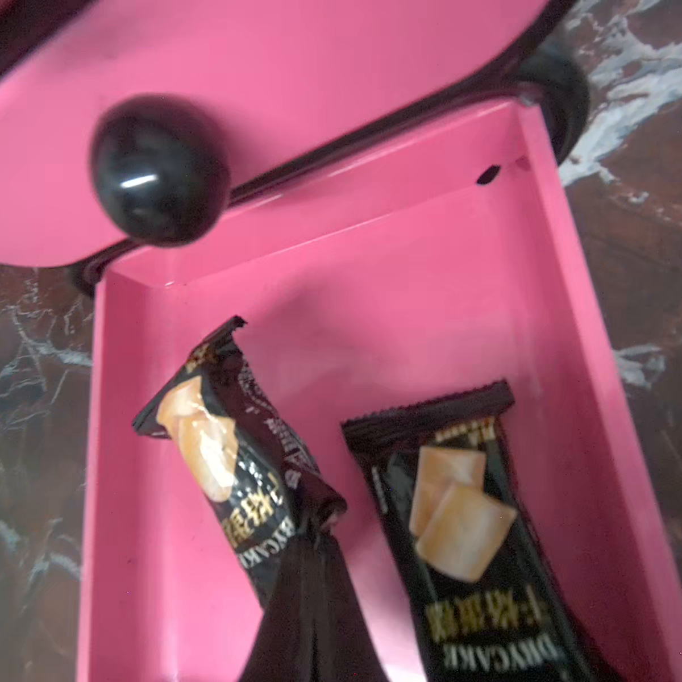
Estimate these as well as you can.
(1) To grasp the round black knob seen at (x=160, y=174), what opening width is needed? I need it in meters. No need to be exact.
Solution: roughly 0.03 m
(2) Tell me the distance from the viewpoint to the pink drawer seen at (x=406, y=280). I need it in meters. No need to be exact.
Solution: 0.14 m.
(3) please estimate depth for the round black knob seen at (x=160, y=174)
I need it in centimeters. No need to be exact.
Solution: Its depth is about 8 cm.
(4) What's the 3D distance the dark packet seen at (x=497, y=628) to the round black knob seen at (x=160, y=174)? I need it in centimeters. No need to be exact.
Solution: 13 cm
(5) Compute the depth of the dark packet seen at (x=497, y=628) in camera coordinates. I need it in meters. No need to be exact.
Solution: It's roughly 0.10 m from the lens.
